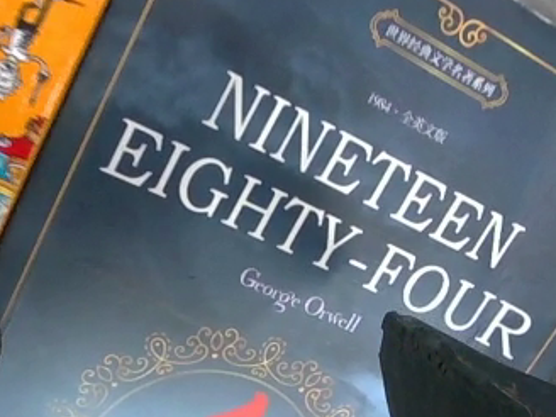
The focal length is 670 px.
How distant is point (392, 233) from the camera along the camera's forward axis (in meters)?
0.169

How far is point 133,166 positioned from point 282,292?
49 millimetres

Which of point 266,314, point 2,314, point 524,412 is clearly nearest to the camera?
point 524,412

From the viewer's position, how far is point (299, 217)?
161mm

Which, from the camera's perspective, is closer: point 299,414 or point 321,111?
point 321,111

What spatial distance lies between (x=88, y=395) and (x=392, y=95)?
10.3 cm

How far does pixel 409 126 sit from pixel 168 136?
57 mm

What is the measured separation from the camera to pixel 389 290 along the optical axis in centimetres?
17.3

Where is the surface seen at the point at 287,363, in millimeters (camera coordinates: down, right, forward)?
(40, 2, 172)

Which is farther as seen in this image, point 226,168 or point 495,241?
point 495,241

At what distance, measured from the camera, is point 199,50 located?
142mm

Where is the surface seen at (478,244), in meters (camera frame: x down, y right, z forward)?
(0.010, 0.051, 0.176)

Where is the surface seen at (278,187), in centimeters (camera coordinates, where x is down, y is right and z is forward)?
(-0.5, 0.0, 15.7)

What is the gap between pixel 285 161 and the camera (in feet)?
0.511

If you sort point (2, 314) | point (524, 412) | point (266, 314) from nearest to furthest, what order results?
point (524, 412) → point (2, 314) → point (266, 314)

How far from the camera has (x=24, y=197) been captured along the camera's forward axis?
139 millimetres

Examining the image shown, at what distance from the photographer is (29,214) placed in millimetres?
140

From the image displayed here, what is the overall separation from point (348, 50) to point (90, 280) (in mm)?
78

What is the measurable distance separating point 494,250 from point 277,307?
0.058 meters

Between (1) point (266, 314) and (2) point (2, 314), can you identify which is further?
(1) point (266, 314)

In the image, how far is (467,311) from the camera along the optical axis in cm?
18.0

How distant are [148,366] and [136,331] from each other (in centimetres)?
1.1

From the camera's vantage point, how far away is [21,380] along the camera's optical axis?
152 mm
